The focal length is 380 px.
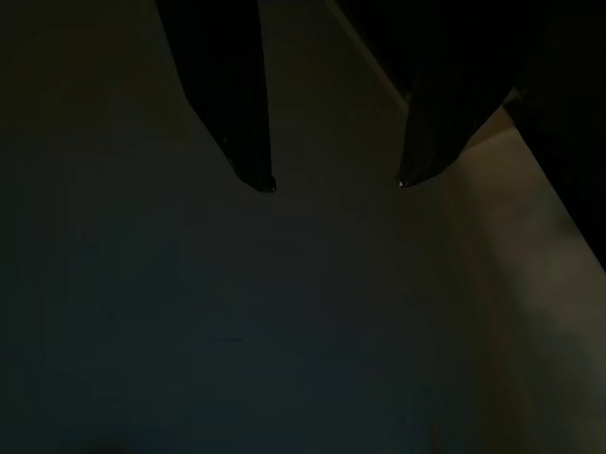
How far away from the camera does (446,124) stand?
0.259ft

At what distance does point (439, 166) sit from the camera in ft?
0.306
